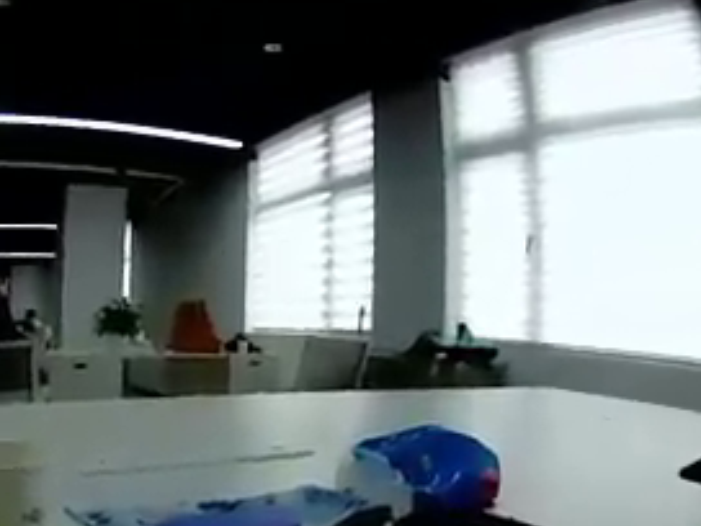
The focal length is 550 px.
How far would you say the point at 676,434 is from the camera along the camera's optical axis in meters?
0.930

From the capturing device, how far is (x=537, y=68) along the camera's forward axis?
2824 millimetres

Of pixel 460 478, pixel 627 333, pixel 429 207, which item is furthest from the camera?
pixel 429 207

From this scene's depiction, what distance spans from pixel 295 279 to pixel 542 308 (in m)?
2.373

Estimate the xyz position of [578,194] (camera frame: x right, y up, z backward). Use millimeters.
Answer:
(1149, 396, -2567)

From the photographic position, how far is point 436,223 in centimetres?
327.0

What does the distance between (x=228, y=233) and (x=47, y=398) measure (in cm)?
306.8

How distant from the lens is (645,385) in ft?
6.807

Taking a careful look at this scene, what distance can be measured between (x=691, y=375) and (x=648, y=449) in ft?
4.783

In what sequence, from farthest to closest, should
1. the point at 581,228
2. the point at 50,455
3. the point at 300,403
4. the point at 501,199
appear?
the point at 501,199
the point at 581,228
the point at 300,403
the point at 50,455

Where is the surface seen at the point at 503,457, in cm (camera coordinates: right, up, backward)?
(21.6, -25.0, -68.4)

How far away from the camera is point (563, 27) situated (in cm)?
268.2

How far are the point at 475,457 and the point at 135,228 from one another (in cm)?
596.7

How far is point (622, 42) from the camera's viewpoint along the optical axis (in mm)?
2373

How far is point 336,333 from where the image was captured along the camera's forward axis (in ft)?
13.105

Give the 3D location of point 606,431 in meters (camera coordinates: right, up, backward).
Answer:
(0.508, -0.289, -0.933)

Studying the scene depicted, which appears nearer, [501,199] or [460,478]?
[460,478]

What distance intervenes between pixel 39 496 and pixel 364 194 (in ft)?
12.496

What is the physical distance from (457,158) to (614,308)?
4.519 ft

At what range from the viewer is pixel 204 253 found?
5.594 meters

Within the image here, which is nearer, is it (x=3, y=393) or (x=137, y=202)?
(x=3, y=393)

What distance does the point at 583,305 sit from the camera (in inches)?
97.27

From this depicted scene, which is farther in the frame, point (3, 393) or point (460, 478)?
point (3, 393)
